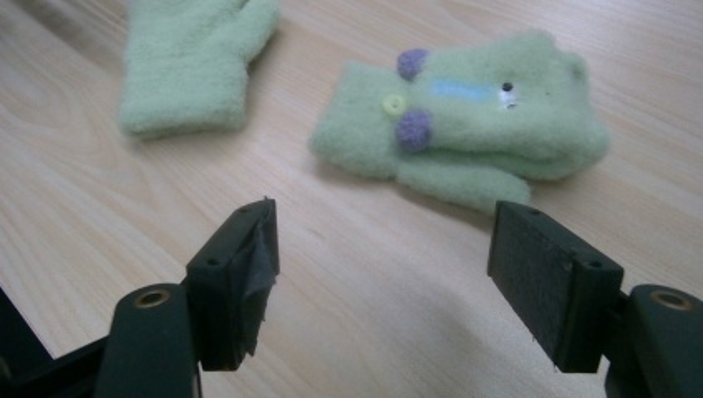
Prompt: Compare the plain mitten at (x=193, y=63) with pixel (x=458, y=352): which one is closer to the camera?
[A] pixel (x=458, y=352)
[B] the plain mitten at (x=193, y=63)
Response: A

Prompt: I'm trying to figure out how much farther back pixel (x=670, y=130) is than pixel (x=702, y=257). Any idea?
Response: 2.8 centimeters

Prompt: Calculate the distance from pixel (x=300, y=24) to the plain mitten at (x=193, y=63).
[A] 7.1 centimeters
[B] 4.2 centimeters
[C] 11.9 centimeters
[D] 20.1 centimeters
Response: A

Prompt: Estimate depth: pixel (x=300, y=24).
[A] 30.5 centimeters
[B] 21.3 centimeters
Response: B

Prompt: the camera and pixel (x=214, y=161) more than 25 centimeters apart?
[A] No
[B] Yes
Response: A

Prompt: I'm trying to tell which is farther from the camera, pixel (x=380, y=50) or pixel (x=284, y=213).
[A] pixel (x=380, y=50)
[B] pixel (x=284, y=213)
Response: A

